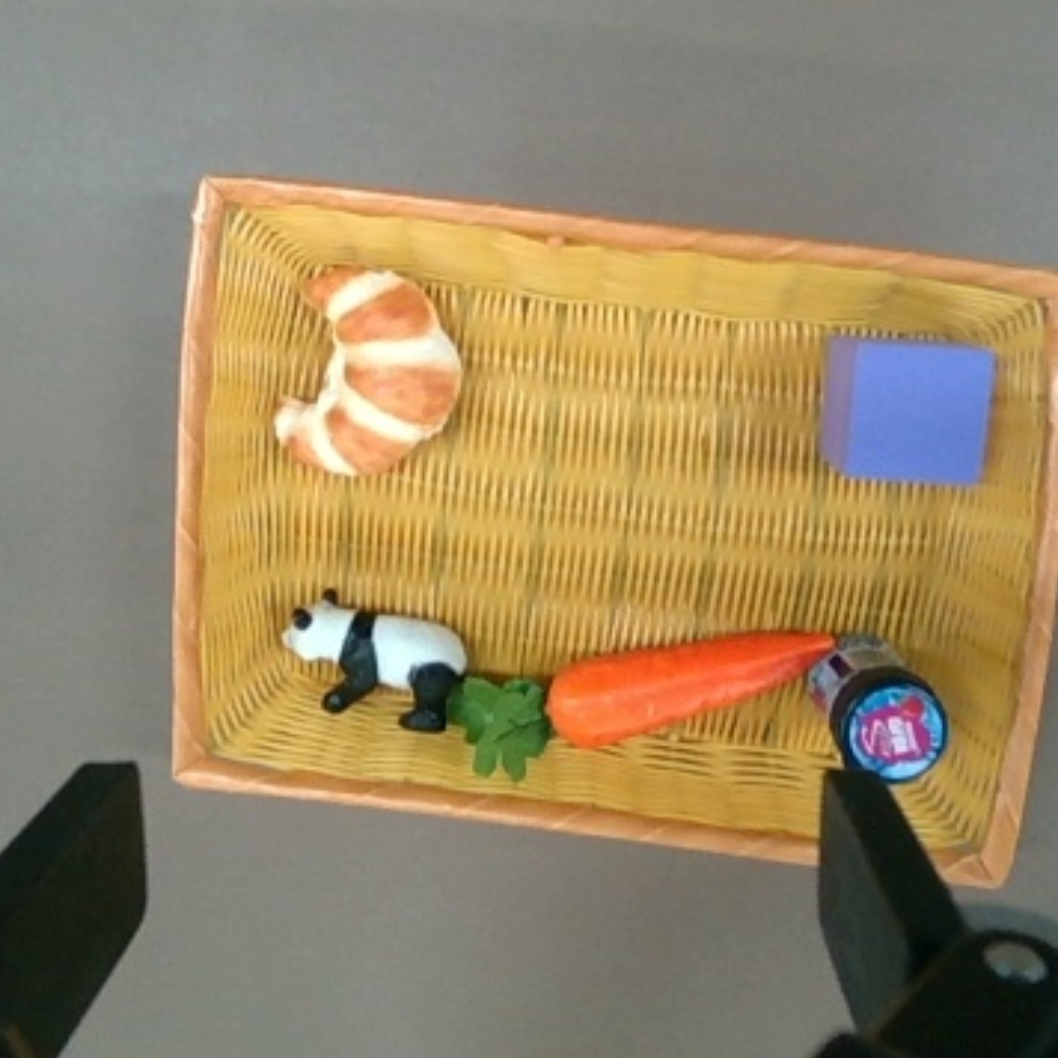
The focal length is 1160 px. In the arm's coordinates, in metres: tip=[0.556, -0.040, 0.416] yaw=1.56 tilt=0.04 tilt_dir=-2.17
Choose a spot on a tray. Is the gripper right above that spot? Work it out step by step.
Tray: at (197, 539)
Where the gripper would land: (564, 473)
Offset right in the picture ~ -0.168 m
Offset up in the picture ~ -0.022 m
Picture right, in the arm's axes = (cos(yaw), sin(yaw)) = (cos(1.56), sin(1.56)) = (0.011, 1.000)
Picture up, in the arm's axes = (-sin(yaw), cos(yaw)) = (-1.000, 0.011)
Move = offset right * picture right + offset up * picture up = -0.168 * (0.011, 1.000) + (-0.022) * (-1.000, 0.011) = (0.020, -0.168) m
Goal = tip + move = (0.556, -0.040) + (0.020, -0.168) = (0.576, -0.208) m
Length of the move = sqrt(0.020**2 + (-0.168)**2) = 0.169 m
Lined up (within 0.02 m)? 0.169 >= 0.02, so no
